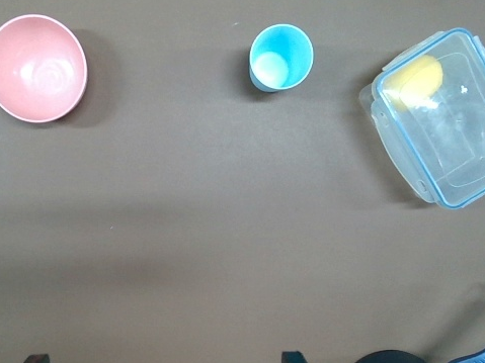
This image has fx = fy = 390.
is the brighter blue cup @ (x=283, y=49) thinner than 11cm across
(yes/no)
yes
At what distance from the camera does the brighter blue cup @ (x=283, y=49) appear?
52.3cm
